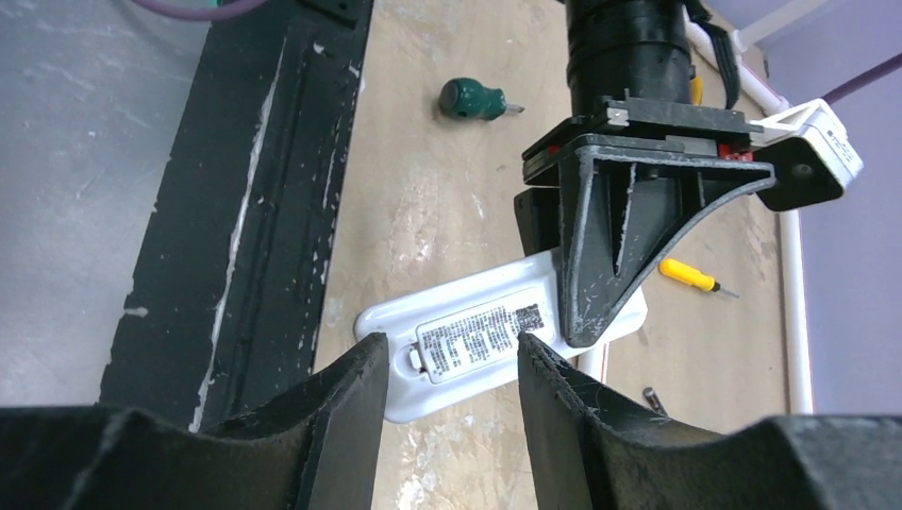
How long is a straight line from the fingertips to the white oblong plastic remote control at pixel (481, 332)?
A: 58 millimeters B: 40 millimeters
B
